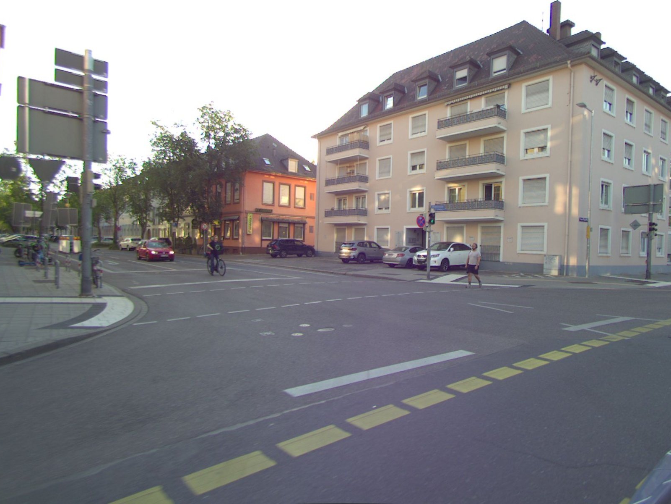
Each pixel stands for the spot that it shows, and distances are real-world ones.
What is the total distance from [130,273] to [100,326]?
493 inches

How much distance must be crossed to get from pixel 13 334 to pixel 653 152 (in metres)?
34.9

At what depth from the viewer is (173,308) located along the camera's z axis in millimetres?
10199

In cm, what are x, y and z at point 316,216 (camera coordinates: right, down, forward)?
(-176, -331, 3995)

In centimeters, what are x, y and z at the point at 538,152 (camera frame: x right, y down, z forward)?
(1166, -552, 2356)

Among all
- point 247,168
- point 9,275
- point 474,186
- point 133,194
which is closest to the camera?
point 9,275

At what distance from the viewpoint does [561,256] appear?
2221cm

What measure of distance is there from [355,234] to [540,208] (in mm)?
15906

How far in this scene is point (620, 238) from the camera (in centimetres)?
2475

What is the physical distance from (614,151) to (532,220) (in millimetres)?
6436

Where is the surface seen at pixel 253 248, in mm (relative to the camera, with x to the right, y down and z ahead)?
(-8286, -353, 42679)

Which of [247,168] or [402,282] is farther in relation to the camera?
[247,168]

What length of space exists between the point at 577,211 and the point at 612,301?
37.5ft

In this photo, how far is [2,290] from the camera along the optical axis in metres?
11.2

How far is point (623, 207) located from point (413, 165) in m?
13.8

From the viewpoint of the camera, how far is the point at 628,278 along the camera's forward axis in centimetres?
2111

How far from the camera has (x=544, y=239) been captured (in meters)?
23.3

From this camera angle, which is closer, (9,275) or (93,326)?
(93,326)

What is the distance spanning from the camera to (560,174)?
22.5 meters

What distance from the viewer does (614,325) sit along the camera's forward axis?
26.4 ft

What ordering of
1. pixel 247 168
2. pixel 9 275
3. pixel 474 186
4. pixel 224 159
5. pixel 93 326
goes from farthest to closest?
pixel 224 159
pixel 247 168
pixel 474 186
pixel 9 275
pixel 93 326

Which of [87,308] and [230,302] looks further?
[230,302]

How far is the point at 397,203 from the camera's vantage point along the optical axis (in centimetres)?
3187
